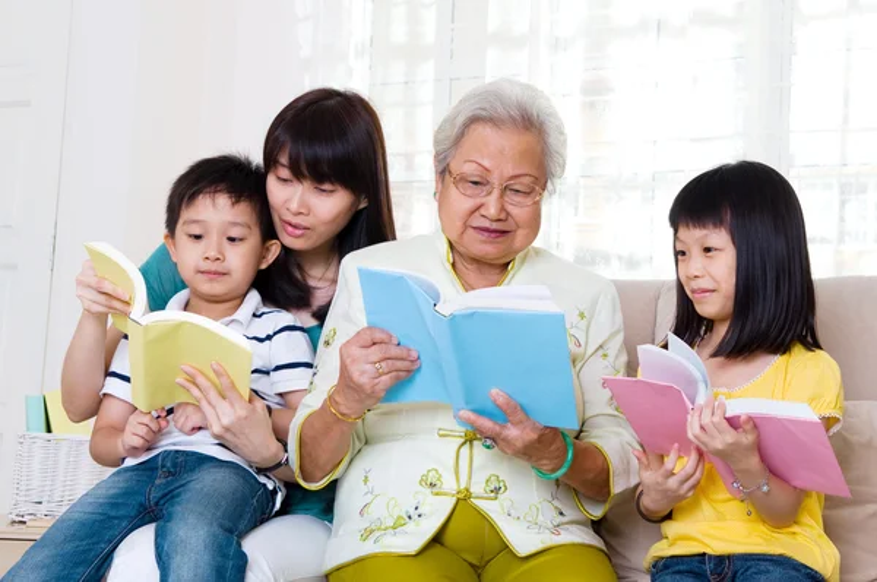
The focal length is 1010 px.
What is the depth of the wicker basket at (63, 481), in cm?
232.8
